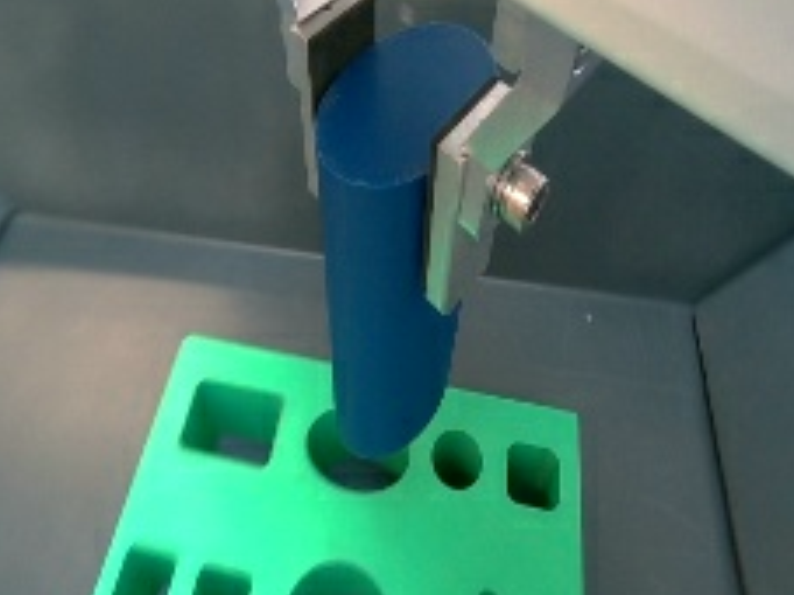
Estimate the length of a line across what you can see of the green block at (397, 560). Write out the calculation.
Physical span ≈ 22.8 cm
Edge pixels: (110, 560), (578, 560)
Span in pixels = 578 − 110 = 468 px
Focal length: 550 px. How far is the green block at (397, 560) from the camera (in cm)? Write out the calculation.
Depth = focal length × physical span ÷ span in pixels = 550 × 22.8 ÷ 468 = 26.8 cm
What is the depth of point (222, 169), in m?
0.395
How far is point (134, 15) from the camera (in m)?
0.348
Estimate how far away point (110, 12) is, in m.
0.350
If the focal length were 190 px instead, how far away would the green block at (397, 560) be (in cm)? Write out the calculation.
Depth = focal length × physical span ÷ span in pixels = 190 × 22.8 ÷ 468 = 9.3 cm
